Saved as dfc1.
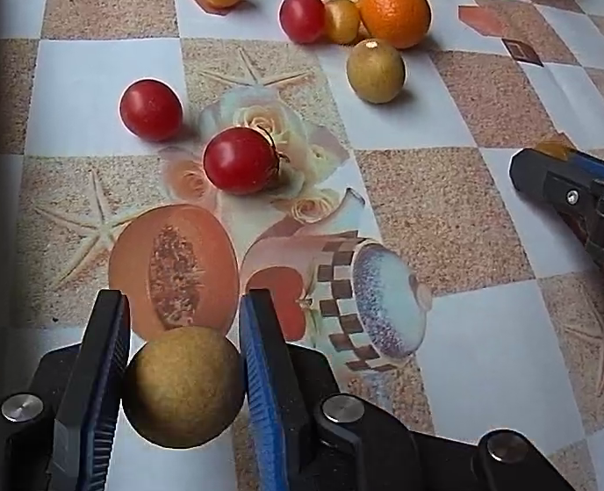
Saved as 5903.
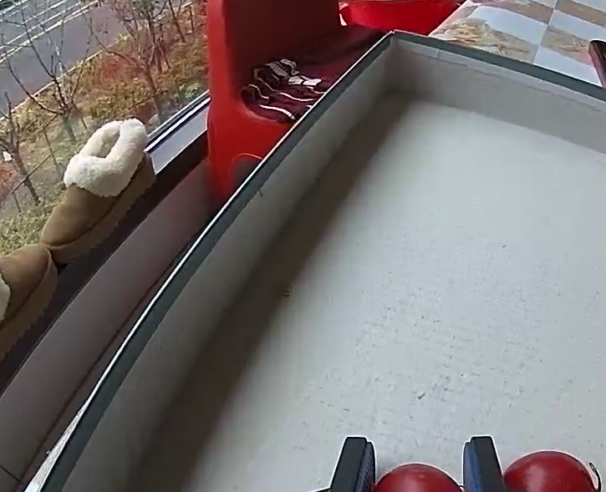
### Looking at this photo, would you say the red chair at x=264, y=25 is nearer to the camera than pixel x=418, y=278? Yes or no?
no

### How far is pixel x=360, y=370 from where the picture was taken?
14.7 cm

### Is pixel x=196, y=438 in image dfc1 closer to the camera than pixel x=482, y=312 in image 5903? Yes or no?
yes

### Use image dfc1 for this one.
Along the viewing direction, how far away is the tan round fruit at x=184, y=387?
10.1 cm

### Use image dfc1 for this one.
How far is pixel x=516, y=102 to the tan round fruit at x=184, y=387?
23.5 cm

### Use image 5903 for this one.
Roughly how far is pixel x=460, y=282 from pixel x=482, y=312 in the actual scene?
1.5 cm

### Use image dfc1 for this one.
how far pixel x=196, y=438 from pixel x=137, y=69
16.0 cm

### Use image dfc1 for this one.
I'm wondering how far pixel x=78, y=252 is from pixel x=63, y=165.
3.6 cm

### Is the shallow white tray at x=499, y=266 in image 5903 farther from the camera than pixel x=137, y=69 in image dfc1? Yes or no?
no

